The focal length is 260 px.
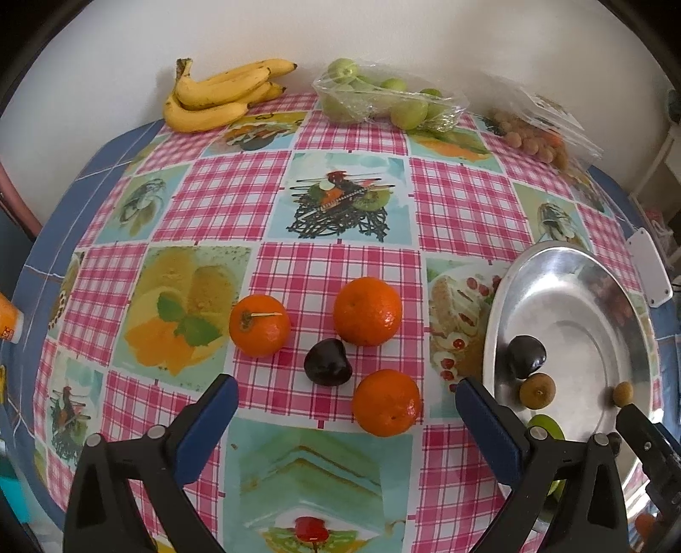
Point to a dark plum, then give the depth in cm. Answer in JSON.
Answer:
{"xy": [327, 362], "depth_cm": 13.8}

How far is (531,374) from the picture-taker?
14.8 centimetres

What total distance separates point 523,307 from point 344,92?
27.4 centimetres

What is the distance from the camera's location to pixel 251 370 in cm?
15.3

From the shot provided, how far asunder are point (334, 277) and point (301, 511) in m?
0.157

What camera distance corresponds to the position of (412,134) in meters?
0.261

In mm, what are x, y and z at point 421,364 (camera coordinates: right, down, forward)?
(48, 41, 156)

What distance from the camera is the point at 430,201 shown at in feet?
0.702

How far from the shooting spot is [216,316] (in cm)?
16.8

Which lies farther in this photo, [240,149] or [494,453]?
[240,149]

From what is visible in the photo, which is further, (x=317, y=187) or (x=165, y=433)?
(x=317, y=187)

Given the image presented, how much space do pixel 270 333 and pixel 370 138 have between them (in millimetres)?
241

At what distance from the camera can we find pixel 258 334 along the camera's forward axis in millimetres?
135

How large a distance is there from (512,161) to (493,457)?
0.341 meters

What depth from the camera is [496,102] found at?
29.0 cm

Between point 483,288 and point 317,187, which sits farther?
point 317,187

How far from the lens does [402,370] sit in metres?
0.155

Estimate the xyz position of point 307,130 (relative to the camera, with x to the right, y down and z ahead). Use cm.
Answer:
(-4.5, -20.3, 26.4)

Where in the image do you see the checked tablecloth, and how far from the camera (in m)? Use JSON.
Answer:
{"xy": [230, 204], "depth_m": 0.213}
